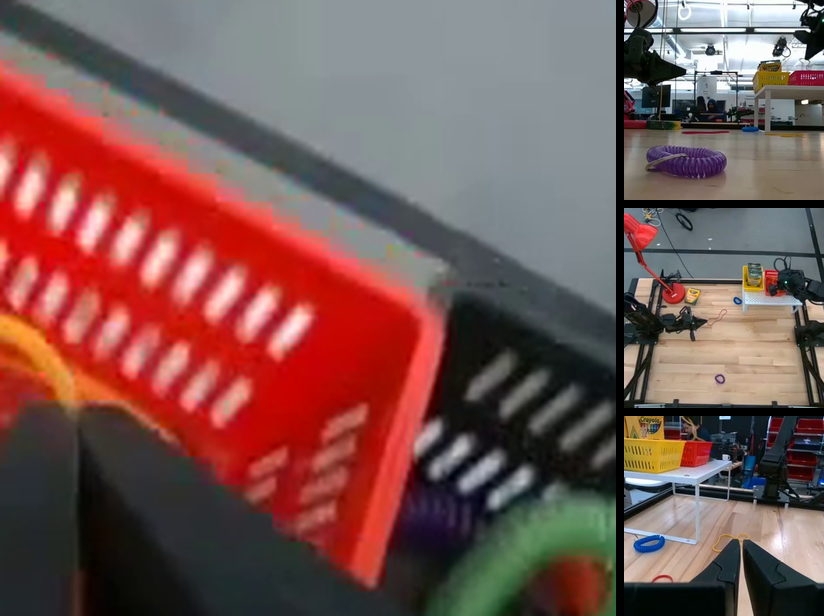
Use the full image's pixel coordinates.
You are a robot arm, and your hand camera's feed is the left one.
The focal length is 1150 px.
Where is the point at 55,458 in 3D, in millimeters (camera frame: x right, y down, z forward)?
(-20, 12, 89)

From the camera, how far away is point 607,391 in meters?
0.240

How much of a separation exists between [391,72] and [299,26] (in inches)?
6.20

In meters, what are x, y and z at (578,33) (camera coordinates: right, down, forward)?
(0.434, -0.462, 2.092)

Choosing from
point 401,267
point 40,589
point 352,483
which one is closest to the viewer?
point 40,589

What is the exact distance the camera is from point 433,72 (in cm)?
188.5

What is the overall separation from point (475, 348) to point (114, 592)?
158 mm

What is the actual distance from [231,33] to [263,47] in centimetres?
5.3

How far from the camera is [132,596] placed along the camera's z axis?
3.22 inches

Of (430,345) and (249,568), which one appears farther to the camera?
(430,345)

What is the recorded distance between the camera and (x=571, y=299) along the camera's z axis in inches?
69.24

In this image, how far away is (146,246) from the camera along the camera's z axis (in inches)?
8.65

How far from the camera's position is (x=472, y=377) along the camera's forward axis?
0.242m

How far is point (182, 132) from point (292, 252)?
1.405 meters

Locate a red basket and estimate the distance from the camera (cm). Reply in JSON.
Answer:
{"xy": [203, 281], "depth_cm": 22.3}

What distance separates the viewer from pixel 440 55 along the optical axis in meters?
1.913

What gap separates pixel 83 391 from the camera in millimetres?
234

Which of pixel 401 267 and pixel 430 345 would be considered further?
pixel 401 267
